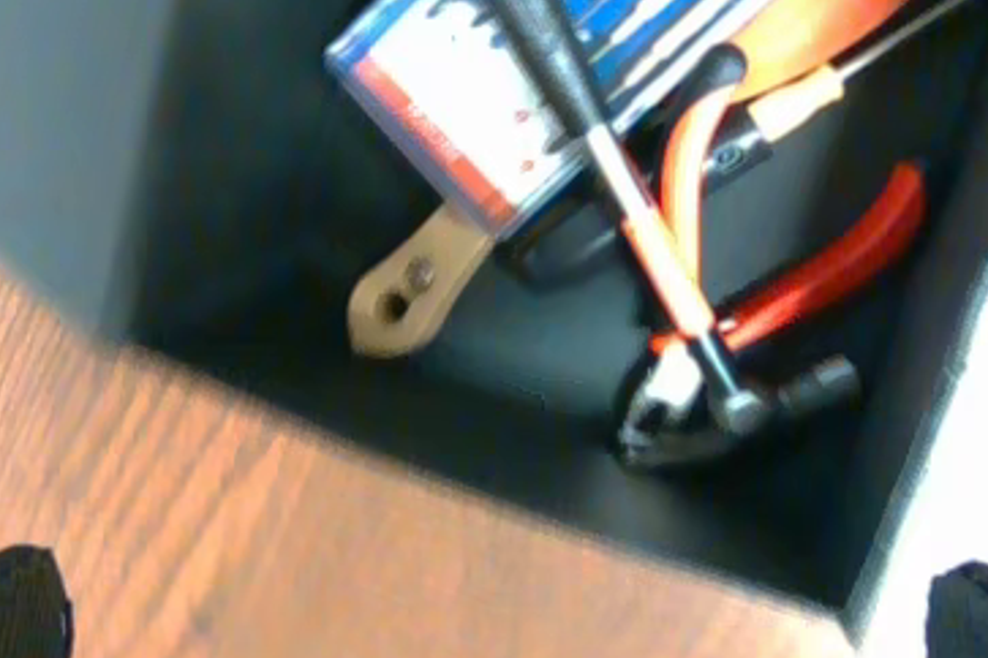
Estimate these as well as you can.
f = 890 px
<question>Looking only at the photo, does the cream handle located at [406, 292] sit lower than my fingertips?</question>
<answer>No</answer>
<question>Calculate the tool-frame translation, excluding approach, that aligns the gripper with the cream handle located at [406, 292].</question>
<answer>28 mm to the left and 42 mm down</answer>
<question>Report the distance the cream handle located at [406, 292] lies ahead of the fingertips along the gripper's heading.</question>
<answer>About 163 mm</answer>
